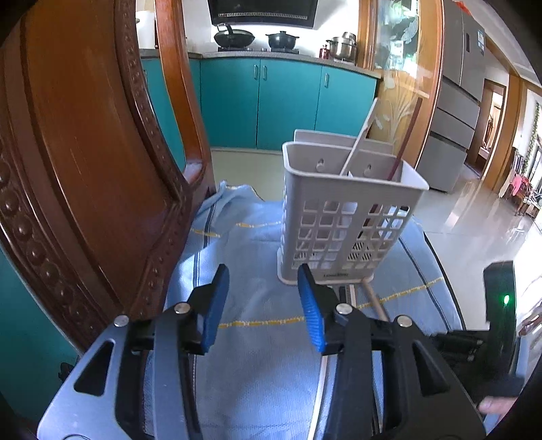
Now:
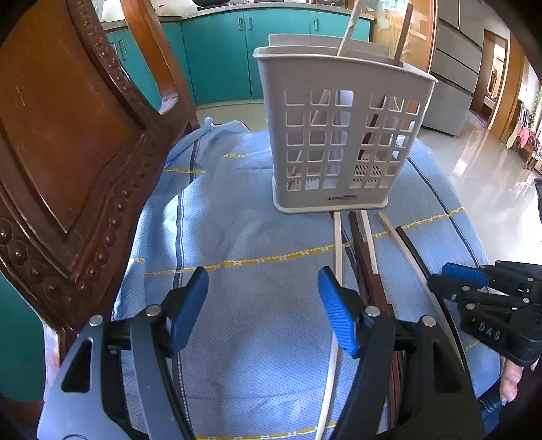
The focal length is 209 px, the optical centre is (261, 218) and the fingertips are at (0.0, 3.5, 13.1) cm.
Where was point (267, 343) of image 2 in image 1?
[267, 386]
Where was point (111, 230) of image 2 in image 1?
[149, 292]
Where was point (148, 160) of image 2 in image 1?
[177, 229]
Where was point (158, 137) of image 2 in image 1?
[185, 205]
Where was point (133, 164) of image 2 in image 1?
[167, 234]
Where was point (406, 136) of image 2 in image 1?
[394, 231]
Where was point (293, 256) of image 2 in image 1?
[291, 321]
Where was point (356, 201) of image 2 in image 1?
[346, 278]
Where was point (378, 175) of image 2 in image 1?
[367, 260]
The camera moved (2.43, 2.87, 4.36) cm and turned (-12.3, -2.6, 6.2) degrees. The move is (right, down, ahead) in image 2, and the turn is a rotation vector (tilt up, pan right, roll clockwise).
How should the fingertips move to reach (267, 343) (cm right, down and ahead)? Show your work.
In image 1: (267, 386)
Lens distortion: too large to triangulate
Estimated depth ≈ 14.0 cm
Right of the camera ≈ 0.4 cm
Down from the camera ≈ 9.7 cm
Offset = (right, down, depth) - fingertips = (0.4, 9.7, 14.0) - (0.0, 3.5, 13.1) = (0.4, 6.2, 0.9) cm
Would the fingertips close on that exact spot? no
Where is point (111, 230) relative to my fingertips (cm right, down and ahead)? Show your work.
In image 1: (149, 292)
Lens distortion: too large to triangulate
Estimated depth ≈ 11.8 cm
Right of the camera ≈ -10.5 cm
Down from the camera ≈ 0.8 cm
Offset = (right, down, depth) - fingertips = (-10.5, 0.8, 11.8) - (0.0, 3.5, 13.1) = (-10.5, -2.7, -1.3) cm
Would the fingertips close on that exact spot? no
